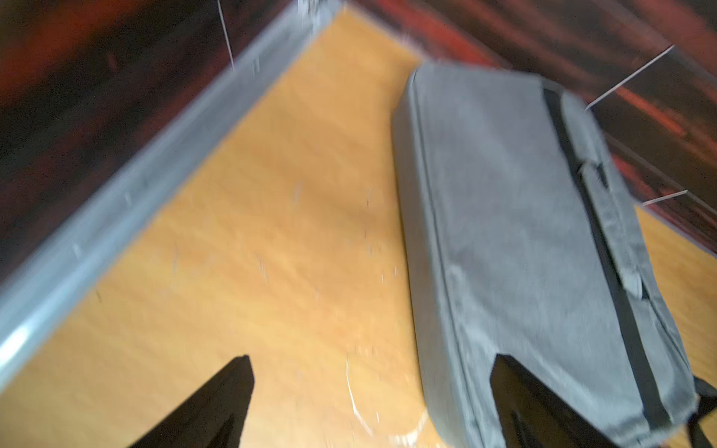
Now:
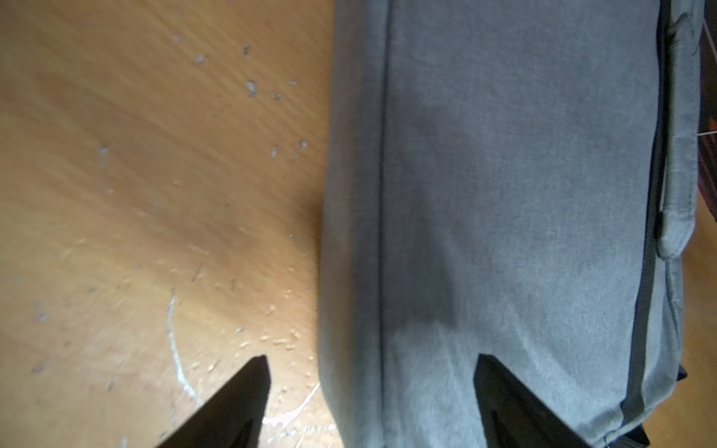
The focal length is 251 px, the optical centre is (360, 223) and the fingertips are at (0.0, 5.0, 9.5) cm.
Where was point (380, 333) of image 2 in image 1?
[459, 357]
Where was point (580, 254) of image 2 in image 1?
[563, 305]
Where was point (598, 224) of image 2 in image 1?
[568, 286]
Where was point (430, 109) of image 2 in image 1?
[459, 252]
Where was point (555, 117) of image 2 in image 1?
[522, 237]
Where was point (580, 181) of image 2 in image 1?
[548, 265]
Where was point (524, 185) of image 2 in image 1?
[515, 274]
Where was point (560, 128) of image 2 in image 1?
[526, 241]
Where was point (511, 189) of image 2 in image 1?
[508, 277]
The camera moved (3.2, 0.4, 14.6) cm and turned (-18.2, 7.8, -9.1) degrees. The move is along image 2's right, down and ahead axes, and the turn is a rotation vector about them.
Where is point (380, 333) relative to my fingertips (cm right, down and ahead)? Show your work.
Match in image 1: (459, 357)
Lens distortion: small, but non-square pixels can throw off triangulation
Estimated depth: about 10.5 cm
Right of the camera: about 0.8 cm
Down from the camera: about 4.3 cm
From the fingertips = (right, down, depth) - fingertips = (0.8, 4.3, 10.5) - (0.0, 5.0, 9.5) = (0.8, -0.7, 1.0) cm
Between the fingers? maybe
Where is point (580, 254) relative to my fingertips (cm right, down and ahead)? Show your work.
Match in image 1: (563, 305)
Lens distortion: small
Corrected for the turn = (563, 305) rotated by (18.2, -7.8, 9.1) degrees = (495, 243)
Parallax in x = 495 - 580 = -85 px
Pixels from centre = 495 - 360 = 135 px
Depth = (focal length * move right - pixels from centre * move ahead) / parallax = (251 * 3.2 - 135 * 14.6) / (-85) = (803.2 - 1971) / (-85) = -1167.8 / (-85) = 13.7 cm
Right of the camera = (x - centre x) * depth / focal length = (580 - 360) * 13.7 / 251 = 12.0 cm
Down from the camera = (y - centre y) * depth / focal length = (254 - 223) * 13.7 / 251 = 1.7 cm
From the fingertips = (right, down, depth) - fingertips = (12.0, 1.7, 13.7) - (0.0, 5.0, 9.5) = (12.0, -3.3, 4.2) cm
Between the fingers? no
